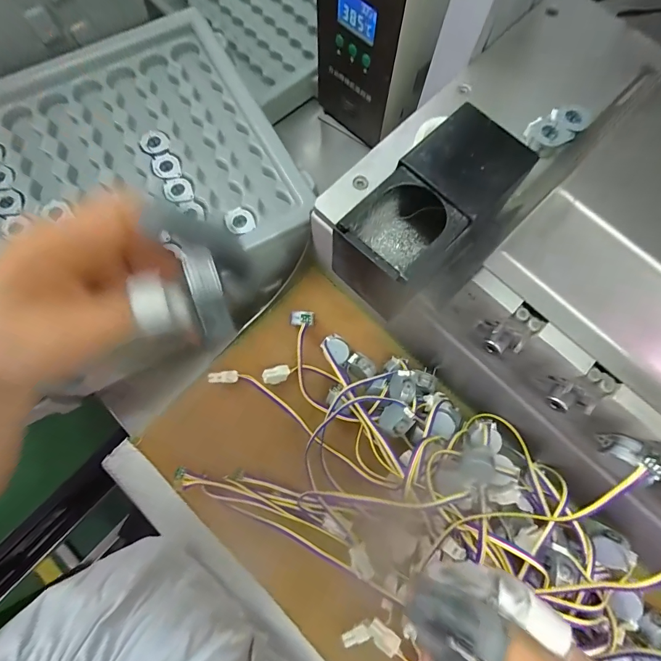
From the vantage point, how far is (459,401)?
0.332 meters

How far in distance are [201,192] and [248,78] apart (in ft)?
0.884

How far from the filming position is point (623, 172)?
226mm

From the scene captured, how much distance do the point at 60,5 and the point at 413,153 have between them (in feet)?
1.448

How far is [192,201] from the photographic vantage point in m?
0.332

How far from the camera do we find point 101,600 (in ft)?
0.638

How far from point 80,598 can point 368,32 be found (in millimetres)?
510

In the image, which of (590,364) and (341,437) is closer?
(590,364)

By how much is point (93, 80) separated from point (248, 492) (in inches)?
17.54

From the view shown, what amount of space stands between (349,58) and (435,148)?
0.950 ft

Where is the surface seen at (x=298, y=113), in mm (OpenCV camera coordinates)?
(-46, -316, 518)

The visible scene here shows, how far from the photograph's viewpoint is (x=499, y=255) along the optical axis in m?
0.189

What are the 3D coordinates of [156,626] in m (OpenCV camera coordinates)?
(-0.096, 0.163, 0.196)

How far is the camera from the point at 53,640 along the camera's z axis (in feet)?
0.560

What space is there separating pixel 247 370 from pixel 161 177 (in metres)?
0.203

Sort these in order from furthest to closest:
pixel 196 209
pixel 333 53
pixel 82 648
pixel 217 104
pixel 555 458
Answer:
pixel 333 53, pixel 217 104, pixel 196 209, pixel 555 458, pixel 82 648

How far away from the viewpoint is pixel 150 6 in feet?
1.856

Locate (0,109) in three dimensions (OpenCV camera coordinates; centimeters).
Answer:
(-33.6, -22.5, 36.2)

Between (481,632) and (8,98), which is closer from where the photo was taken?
(481,632)

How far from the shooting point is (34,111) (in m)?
0.362

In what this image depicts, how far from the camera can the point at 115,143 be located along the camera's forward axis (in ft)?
1.166

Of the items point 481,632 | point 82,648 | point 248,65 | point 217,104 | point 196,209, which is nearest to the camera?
point 481,632

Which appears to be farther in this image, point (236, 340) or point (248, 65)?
point (248, 65)
